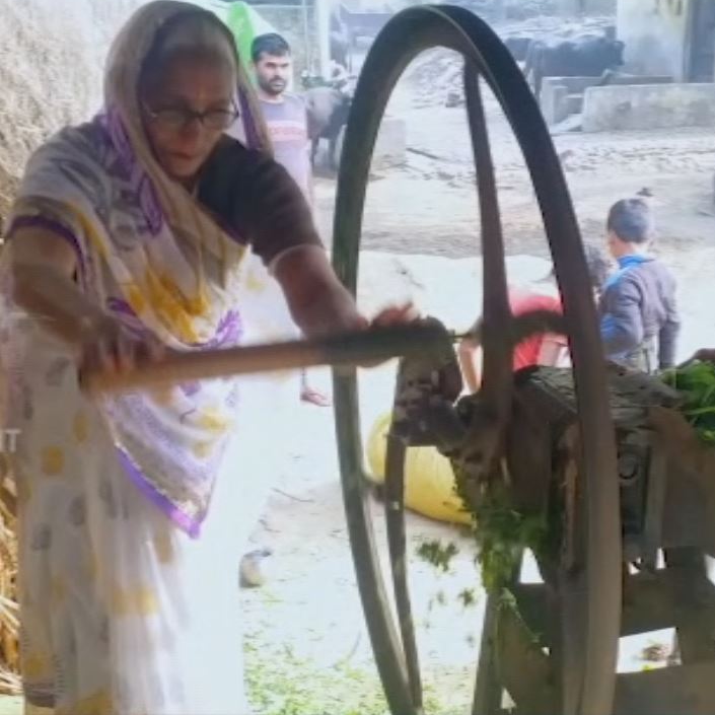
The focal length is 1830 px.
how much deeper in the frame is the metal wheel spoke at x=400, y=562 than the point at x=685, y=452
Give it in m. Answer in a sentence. Depth difference is 0.54m.
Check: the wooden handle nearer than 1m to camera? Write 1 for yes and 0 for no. 0
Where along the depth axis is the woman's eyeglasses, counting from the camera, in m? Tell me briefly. 2.63m from the camera.
